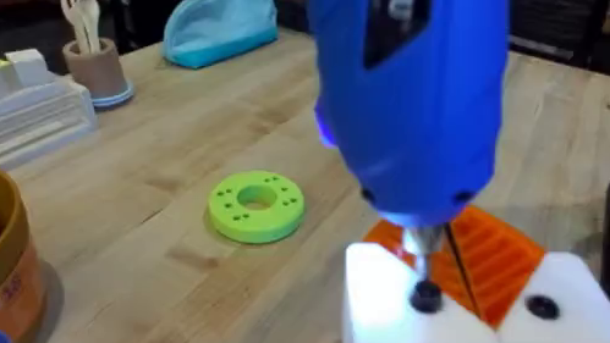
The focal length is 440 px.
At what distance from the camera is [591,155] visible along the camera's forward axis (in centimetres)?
55.9

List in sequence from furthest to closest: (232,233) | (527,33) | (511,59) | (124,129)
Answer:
1. (527,33)
2. (511,59)
3. (124,129)
4. (232,233)

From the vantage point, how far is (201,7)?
2.209 feet

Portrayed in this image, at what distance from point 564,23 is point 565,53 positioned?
0.10m

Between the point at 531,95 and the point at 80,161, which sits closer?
the point at 80,161

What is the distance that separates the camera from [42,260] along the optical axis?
368 millimetres

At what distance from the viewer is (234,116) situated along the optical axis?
1.900 ft

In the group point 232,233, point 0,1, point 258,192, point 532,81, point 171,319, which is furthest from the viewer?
point 0,1

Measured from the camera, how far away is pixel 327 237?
408 millimetres

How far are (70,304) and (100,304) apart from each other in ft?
0.07

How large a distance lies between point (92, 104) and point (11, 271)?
0.29 m

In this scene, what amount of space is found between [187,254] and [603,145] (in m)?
0.55

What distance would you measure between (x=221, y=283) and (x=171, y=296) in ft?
0.13

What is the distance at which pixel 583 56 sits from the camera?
1509 mm

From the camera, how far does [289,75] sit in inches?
27.46

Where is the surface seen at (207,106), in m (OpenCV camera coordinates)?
(-0.128, -0.084, 0.596)

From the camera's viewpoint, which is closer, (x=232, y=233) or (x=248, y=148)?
(x=232, y=233)

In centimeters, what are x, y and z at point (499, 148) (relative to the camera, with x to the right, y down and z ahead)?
(24.8, -3.0, 55.9)

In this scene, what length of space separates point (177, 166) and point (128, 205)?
74 mm

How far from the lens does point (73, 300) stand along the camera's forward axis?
0.34m

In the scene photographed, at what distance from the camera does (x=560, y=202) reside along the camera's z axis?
47.4 cm

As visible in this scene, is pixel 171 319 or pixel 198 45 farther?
pixel 198 45

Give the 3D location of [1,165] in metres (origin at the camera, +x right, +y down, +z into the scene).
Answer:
(-0.300, -0.005, 0.457)
